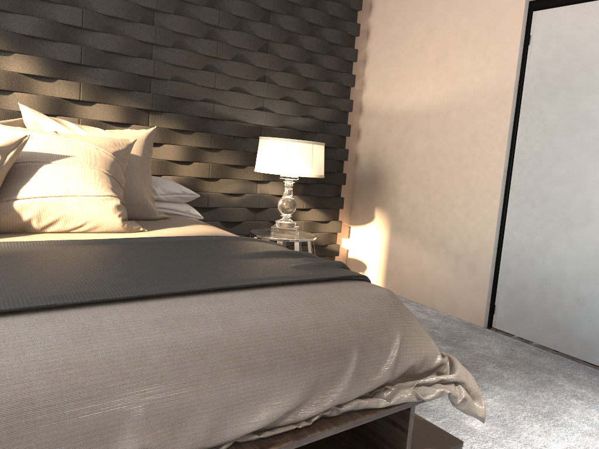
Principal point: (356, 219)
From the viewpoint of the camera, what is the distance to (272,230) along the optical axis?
339 cm

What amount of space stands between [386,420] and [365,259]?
2.57 m

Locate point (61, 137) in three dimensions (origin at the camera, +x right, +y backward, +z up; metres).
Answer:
(-1.21, -2.11, 0.34)

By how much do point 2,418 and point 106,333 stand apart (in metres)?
0.26

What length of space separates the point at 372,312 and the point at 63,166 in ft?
4.41

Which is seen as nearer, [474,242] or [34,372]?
[34,372]

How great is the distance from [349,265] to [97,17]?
2.60 meters

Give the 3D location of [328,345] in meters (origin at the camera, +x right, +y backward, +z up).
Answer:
(-0.08, -1.49, -0.37)

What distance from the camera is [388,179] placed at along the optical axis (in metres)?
4.10

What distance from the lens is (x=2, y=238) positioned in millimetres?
1822

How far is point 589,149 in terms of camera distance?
9.58 feet

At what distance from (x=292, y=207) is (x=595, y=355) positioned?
202 centimetres

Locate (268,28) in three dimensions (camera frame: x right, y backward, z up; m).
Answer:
(-0.61, -3.59, 1.33)

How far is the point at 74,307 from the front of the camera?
4.11ft

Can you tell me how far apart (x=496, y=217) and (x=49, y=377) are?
277 centimetres

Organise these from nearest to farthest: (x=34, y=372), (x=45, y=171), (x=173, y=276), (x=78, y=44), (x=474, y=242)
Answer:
(x=34, y=372) < (x=173, y=276) < (x=45, y=171) < (x=78, y=44) < (x=474, y=242)

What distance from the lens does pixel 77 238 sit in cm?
196

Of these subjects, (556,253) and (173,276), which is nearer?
(173,276)

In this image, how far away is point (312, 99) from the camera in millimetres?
3912

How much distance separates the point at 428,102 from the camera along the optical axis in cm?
377

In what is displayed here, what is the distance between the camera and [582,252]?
116 inches

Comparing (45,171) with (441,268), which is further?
(441,268)

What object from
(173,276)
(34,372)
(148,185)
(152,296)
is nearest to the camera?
(34,372)
